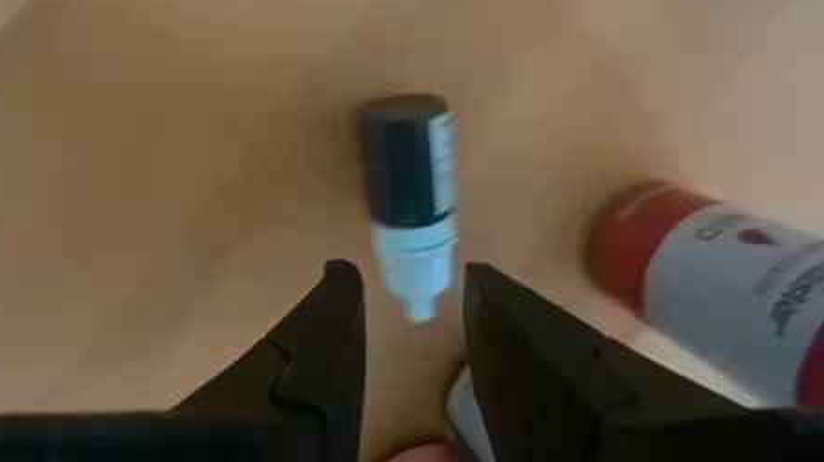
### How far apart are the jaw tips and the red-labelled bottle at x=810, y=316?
roughly 0.067 m

